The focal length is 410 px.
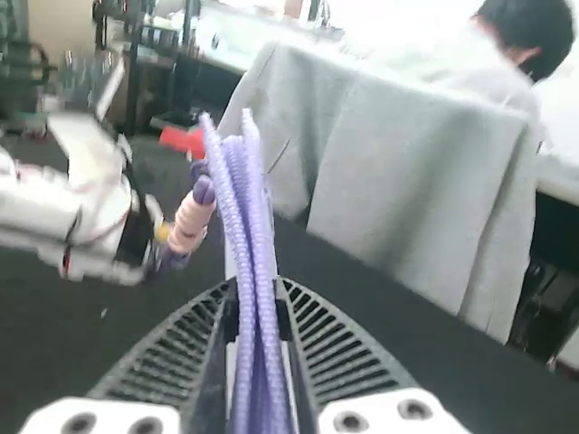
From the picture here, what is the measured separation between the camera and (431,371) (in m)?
0.390

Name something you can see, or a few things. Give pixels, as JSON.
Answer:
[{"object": "ribbed purple fabric", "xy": [240, 208]}]

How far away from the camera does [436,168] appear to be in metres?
0.615

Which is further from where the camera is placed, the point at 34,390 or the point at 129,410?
the point at 34,390

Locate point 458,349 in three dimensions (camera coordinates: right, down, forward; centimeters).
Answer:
(17.0, 13.9, 42.9)

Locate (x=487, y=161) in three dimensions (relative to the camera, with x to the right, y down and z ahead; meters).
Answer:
(0.273, -0.080, 0.585)

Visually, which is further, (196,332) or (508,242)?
(508,242)

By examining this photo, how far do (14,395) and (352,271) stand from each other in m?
0.354

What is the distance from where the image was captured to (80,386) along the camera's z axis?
0.949 ft

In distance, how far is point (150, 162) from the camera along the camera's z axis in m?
0.637

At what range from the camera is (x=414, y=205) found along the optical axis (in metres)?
0.636

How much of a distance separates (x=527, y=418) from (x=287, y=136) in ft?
1.801

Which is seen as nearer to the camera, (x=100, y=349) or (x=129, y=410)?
(x=129, y=410)

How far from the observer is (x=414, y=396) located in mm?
78

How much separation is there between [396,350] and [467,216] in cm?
28.3

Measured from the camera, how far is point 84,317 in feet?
1.122

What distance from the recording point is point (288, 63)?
28.06 inches

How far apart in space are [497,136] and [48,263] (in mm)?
576
